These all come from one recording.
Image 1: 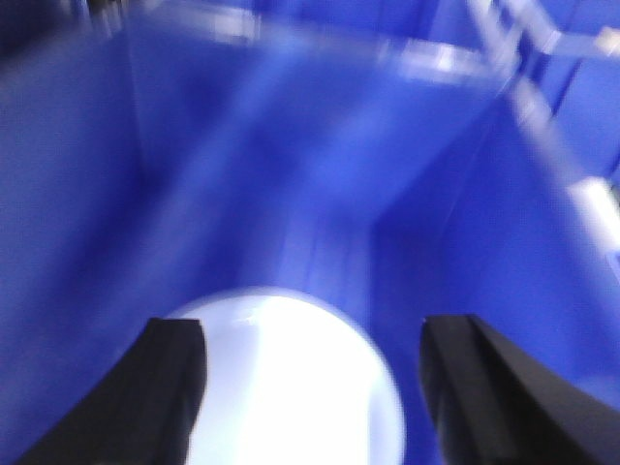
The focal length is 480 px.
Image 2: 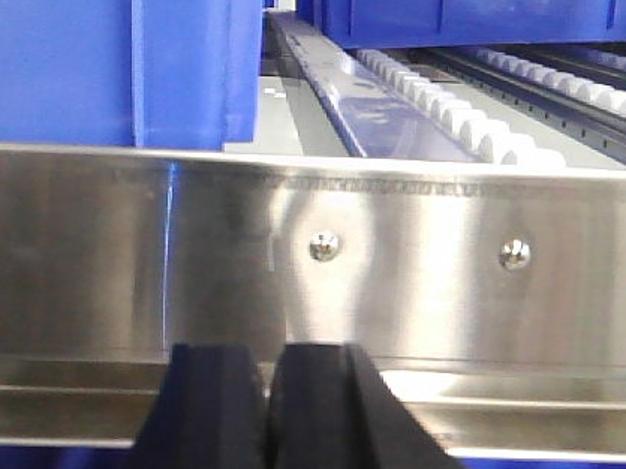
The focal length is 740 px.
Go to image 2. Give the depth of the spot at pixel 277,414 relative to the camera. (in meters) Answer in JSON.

{"result_m": 0.094}

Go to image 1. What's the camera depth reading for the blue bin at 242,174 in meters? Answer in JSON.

{"result_m": 0.462}

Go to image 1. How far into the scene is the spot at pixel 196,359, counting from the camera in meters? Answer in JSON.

{"result_m": 0.104}

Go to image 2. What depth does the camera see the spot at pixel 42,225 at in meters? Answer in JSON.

{"result_m": 0.217}

